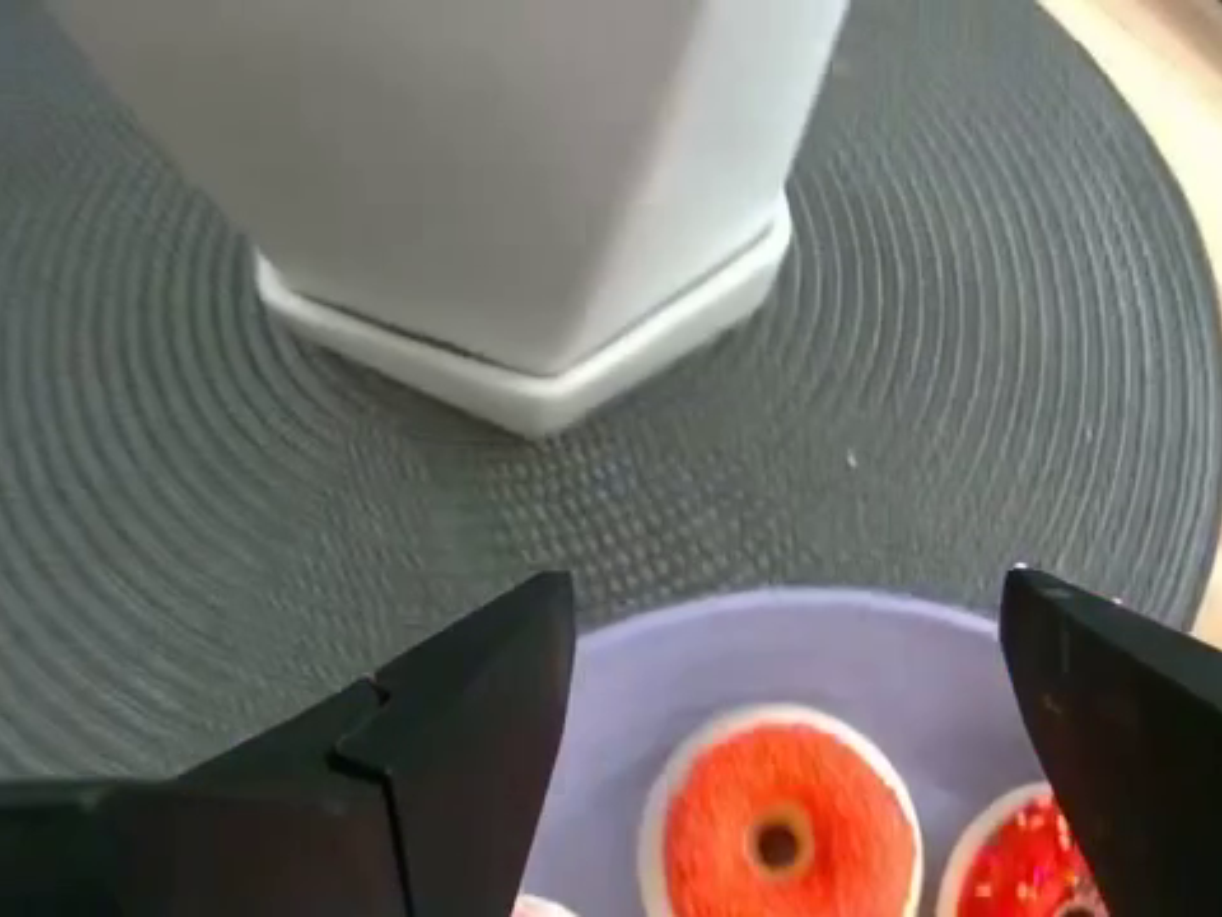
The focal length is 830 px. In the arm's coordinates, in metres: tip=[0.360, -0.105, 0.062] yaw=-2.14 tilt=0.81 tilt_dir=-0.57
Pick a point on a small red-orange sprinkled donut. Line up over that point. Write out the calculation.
Small red-orange sprinkled donut: pixel (777, 829)
Going straight down, the gripper lands at: (768, 689)
Error right in the picture ≈ 0.001 m
Error up in the picture ≈ -0.026 m
Picture right, in the arm's axes = (cos(yaw), sin(yaw)) = (cos(-2.14), sin(-2.14)) = (-0.539, -0.842)
Picture up, in the arm's axes = (-sin(yaw), cos(yaw)) = (0.842, -0.539)
Move = error right × picture right + error up × picture up = 0.001 × (-0.539, -0.842) + (-0.026) × (0.842, -0.539) = (-0.022, 0.013) m
New position = tip + move = (0.360, -0.105) + (-0.022, 0.013) = (0.338, -0.092) m
Distance to move = √((-0.022)² + 0.013²) = 0.026 m
Lined up before moving (within 0.02 m)? 0.026 ≥ 0.02, so no
